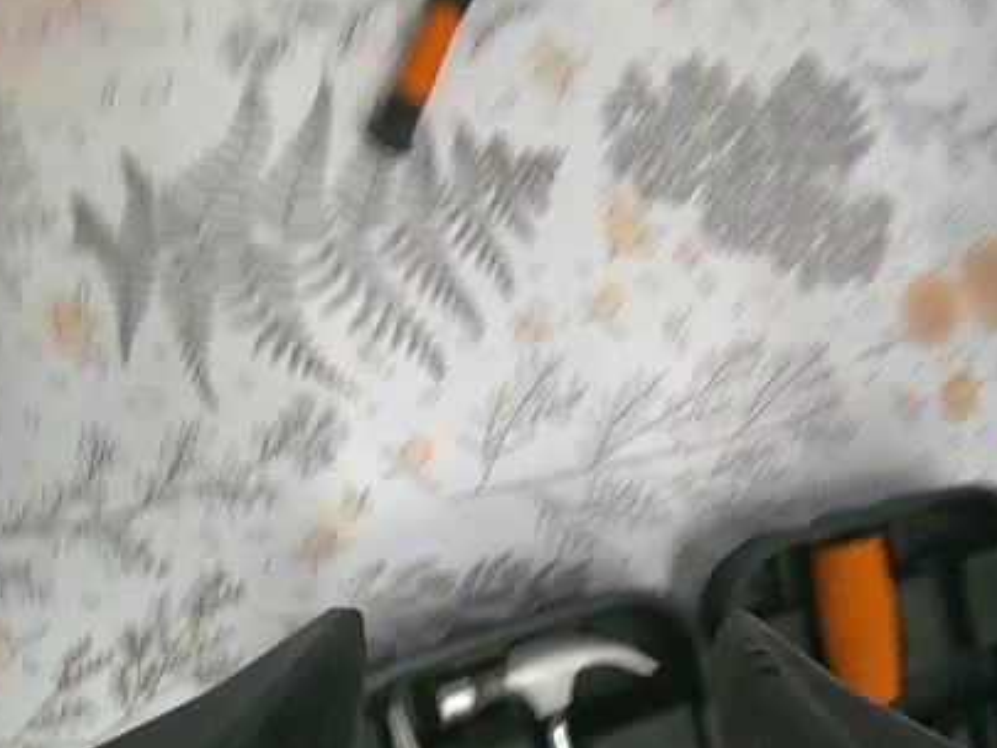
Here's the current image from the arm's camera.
If you scanned the image starting at its left edge, which would you reach last, the black-and-orange screwdriver at (387,124) or the hammer at (540,670)?
=> The hammer
Which edge of the image, left or right, is the black-and-orange screwdriver at (387,124) closer to than the gripper is?
=> Left
If your eyes travel up the frame, which of the hammer at (540,670) or the black-and-orange screwdriver at (387,124) is the final one they meet?
=> The black-and-orange screwdriver
